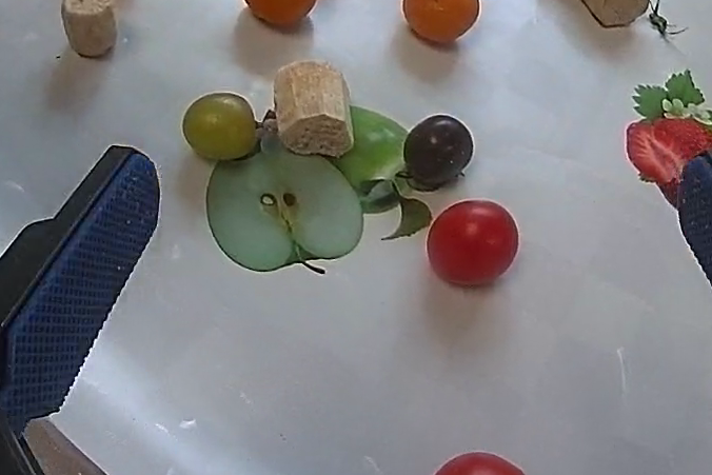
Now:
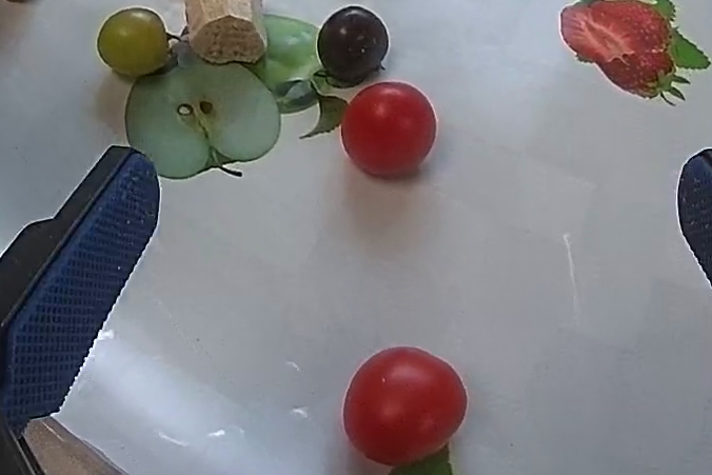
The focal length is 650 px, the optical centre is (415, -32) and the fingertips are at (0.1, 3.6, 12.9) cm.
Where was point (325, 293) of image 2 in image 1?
[404, 394]
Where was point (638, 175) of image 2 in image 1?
[686, 297]
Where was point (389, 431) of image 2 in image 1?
out of view
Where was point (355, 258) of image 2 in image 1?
[432, 363]
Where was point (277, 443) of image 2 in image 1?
out of view
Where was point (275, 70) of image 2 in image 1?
[358, 165]
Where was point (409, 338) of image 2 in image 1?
[484, 443]
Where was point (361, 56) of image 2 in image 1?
[448, 166]
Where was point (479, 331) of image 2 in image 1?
[541, 435]
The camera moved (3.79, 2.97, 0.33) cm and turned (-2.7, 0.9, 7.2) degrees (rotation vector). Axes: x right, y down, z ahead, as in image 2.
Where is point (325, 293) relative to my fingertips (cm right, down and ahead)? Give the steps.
Same point in image 1: (404, 394)
Lens distortion: too large to triangulate
Depth by eye ≈ 18.3 cm
Right of the camera ≈ -2.8 cm
Down from the camera ≈ 10.1 cm
Offset = (right, down, depth) - fingertips = (-2.8, 10.1, 18.3) - (0.1, 3.6, 12.9) = (-2.9, 6.5, 5.4) cm
Between the fingers? no
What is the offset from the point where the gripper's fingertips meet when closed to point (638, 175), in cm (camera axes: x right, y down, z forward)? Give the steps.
Same point in image 1: (686, 297)
Lens distortion: too large to triangulate
Depth by eye ≈ 23.1 cm
Right of the camera ≈ 8.6 cm
Down from the camera ≈ 8.0 cm
Offset = (right, down, depth) - fingertips = (8.6, 8.0, 23.1) - (0.1, 3.6, 12.9) = (8.5, 4.4, 10.2) cm
Between the fingers? no
